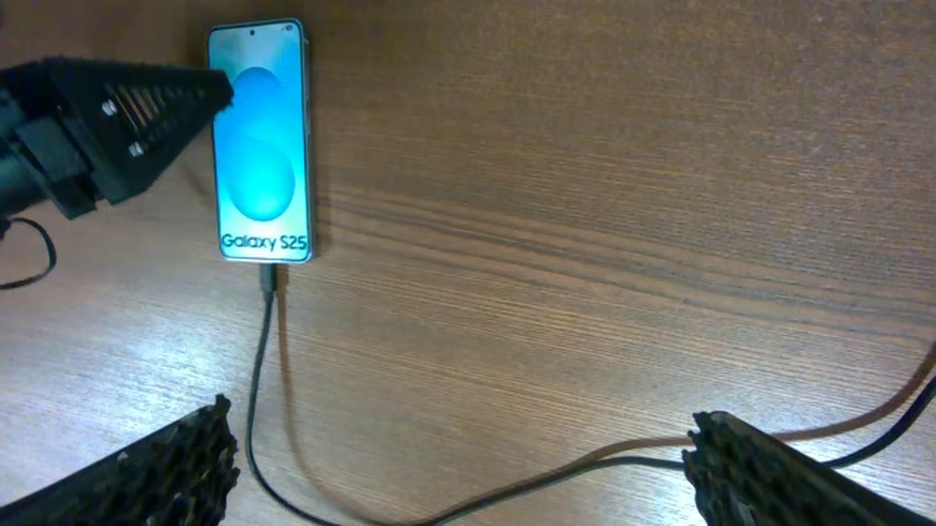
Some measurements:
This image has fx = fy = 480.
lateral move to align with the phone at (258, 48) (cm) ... 13.0 to the left
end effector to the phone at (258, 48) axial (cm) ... 25.0
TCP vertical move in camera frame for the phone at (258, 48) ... up
